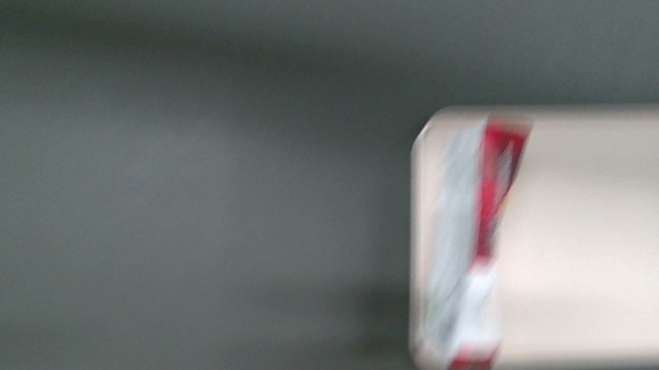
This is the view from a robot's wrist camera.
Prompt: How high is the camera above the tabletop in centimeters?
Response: 46.2

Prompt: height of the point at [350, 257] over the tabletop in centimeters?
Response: 0.0

